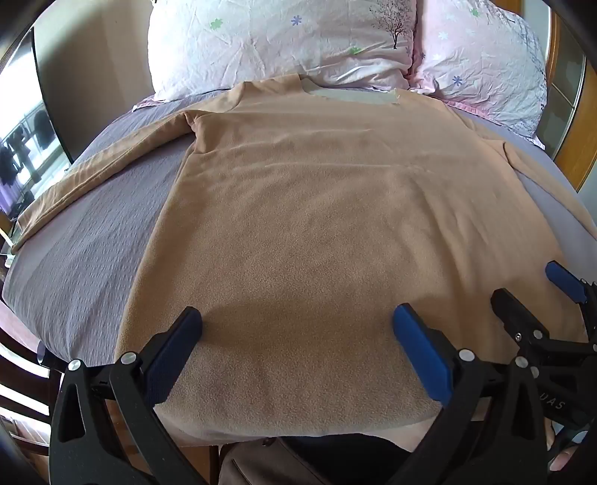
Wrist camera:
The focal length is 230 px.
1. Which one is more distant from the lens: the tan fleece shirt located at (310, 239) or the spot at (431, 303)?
It would be the tan fleece shirt located at (310, 239).
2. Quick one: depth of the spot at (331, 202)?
I'd say 161 mm.
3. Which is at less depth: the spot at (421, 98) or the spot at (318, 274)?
Going with the spot at (318, 274).
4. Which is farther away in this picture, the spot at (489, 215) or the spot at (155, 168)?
The spot at (155, 168).
